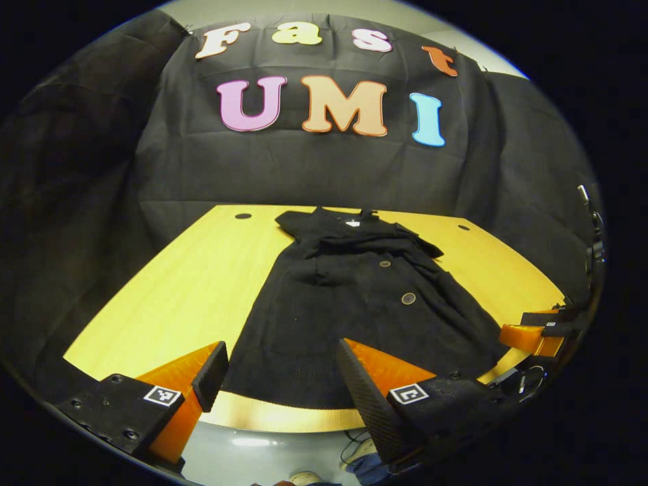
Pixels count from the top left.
<question>Please tell me whether the table at (169, 297) or the point at (170, 196) is farther from the camera.</question>
<answer>the point at (170, 196)</answer>
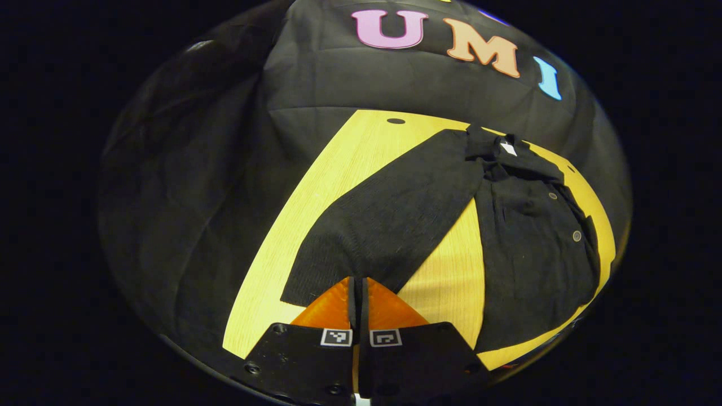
<question>Please tell me whether the point at (471, 315) or the yellow table at (338, 169) is farther from the camera.</question>
<answer>the yellow table at (338, 169)</answer>
